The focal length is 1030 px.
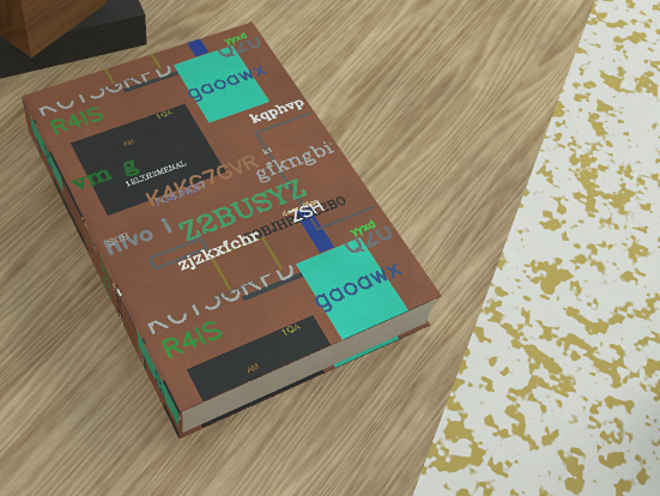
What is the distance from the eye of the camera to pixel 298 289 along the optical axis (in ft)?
1.737

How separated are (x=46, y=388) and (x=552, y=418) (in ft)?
0.849

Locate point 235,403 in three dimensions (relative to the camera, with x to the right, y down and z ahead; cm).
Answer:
(-4.7, 7.7, 51.7)

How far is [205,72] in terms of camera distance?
604mm

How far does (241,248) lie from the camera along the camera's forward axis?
1.769 feet

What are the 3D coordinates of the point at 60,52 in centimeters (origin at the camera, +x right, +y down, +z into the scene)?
(-16.7, -12.1, 62.8)

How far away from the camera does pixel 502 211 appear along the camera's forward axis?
61.1cm

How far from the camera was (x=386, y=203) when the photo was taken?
605 millimetres

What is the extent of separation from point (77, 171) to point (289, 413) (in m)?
0.174

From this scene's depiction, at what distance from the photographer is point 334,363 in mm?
542

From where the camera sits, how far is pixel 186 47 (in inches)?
24.15

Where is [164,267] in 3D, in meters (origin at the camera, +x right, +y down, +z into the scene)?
(-0.085, 0.010, 0.528)

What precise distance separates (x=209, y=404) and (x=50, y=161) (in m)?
0.170

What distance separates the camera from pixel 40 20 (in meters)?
0.588

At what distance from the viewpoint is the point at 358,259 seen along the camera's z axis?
1.783ft

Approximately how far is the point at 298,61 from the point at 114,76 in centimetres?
12.6

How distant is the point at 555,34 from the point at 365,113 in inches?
6.00
